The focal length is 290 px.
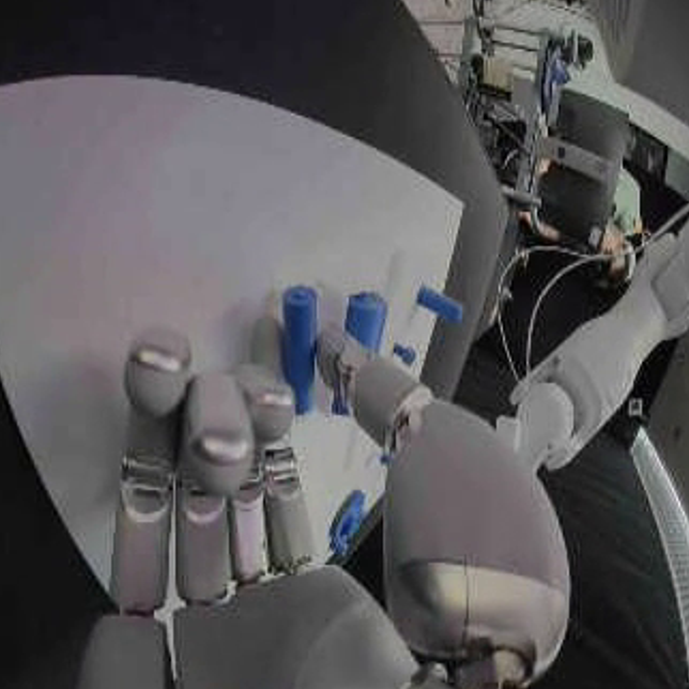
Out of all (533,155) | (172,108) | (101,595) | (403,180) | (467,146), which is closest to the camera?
(172,108)

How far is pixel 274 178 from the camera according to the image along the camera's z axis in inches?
4.85

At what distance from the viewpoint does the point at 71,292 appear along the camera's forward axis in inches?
2.69

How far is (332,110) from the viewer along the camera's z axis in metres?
0.136

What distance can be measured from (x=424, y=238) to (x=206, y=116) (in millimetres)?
216

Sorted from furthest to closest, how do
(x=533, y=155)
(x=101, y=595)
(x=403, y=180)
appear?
1. (x=533, y=155)
2. (x=403, y=180)
3. (x=101, y=595)

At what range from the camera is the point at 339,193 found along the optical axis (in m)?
0.159

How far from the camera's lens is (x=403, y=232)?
228 mm

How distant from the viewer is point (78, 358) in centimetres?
7.5

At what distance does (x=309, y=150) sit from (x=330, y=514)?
28.7 centimetres

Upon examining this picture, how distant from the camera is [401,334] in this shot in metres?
0.282

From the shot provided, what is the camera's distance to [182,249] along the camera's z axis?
0.099 metres

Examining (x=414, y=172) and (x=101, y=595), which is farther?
(x=414, y=172)

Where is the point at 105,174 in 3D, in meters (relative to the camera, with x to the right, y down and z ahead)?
(-0.074, -0.048, 0.068)

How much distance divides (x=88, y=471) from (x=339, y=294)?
0.518 feet

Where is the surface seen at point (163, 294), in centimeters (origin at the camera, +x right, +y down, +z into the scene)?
(-6.9, -1.8, 9.8)

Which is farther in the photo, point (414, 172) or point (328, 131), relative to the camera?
point (414, 172)

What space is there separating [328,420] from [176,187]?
0.563 ft

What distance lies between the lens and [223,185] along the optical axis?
105 millimetres

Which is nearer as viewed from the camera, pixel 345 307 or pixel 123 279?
pixel 123 279

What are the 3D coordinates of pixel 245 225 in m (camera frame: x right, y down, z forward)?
(-0.042, -0.043, 0.118)

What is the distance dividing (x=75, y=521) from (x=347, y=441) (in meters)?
0.225

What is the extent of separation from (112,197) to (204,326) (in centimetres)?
5.7
